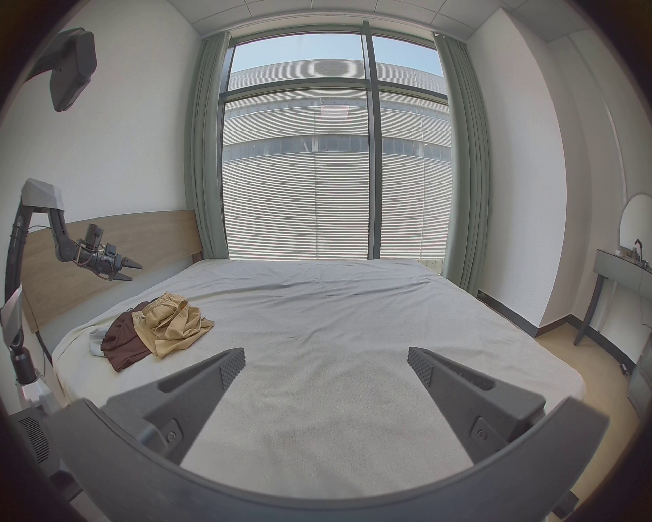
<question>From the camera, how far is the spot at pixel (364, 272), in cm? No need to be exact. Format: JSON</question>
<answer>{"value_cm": 117}</answer>
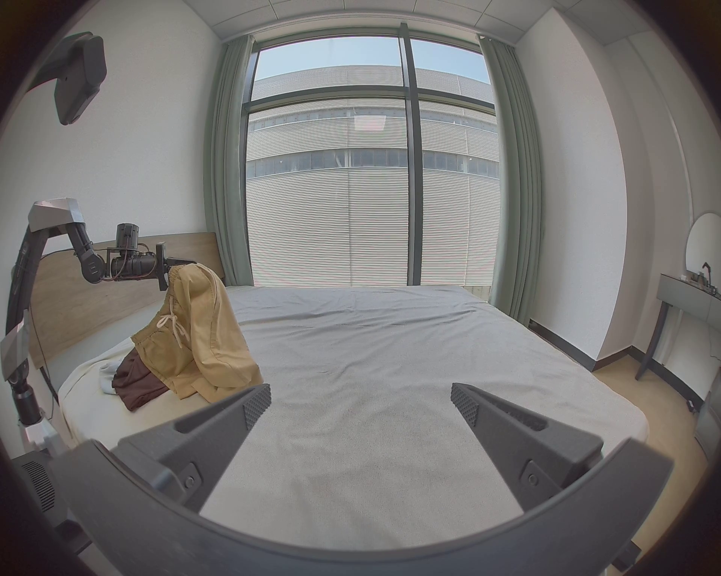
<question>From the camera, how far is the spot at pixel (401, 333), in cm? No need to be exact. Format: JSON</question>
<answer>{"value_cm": 77}</answer>
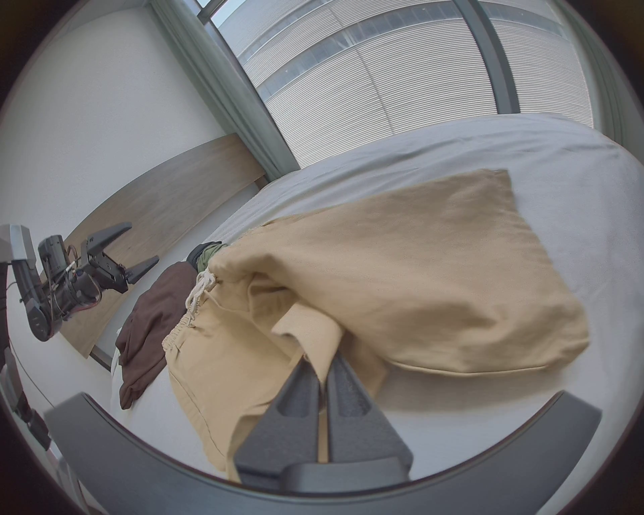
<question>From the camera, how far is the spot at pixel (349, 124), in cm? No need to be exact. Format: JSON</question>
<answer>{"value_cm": 90}</answer>
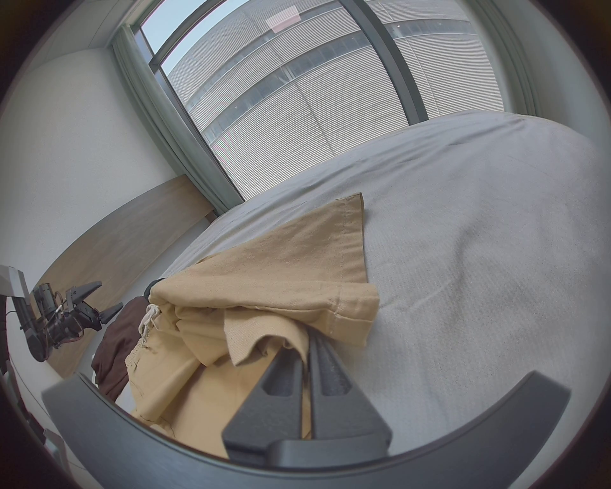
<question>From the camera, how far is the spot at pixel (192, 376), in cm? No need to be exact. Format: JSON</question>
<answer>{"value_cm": 12}</answer>
